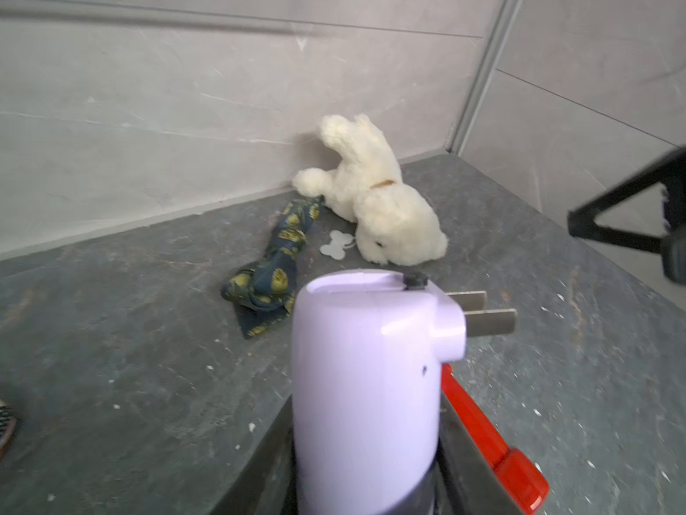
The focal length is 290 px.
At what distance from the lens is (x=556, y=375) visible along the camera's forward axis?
0.340m

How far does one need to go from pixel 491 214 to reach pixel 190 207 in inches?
21.08

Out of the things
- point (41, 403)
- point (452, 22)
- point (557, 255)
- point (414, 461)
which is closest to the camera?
point (414, 461)

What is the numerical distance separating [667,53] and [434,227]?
49.6 cm

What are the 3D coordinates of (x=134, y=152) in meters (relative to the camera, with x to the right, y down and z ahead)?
(-0.263, -0.125, 0.390)

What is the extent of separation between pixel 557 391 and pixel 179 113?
0.565 m

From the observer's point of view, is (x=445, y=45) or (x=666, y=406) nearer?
(x=666, y=406)

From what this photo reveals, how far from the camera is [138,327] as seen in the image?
32.4 centimetres

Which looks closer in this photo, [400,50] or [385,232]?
[385,232]

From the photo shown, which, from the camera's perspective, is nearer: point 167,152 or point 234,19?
point 234,19

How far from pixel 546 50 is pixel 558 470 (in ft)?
2.272

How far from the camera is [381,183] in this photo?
1.324ft

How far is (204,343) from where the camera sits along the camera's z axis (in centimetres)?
32.0

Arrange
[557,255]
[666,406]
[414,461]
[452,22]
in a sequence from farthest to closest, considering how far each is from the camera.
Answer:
[452,22] → [557,255] → [666,406] → [414,461]

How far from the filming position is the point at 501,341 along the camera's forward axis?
36.4 cm

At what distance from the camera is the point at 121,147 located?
380 mm

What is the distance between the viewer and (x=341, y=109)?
516 millimetres

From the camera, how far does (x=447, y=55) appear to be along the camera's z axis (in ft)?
1.898

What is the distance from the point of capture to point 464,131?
0.736 m

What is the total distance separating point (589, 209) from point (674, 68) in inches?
20.56

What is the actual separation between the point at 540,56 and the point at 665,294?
495mm

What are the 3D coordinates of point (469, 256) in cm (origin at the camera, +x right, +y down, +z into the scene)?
(21.0, -0.2, 46.4)

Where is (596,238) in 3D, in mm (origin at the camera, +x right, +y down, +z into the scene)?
(168, -12, 179)
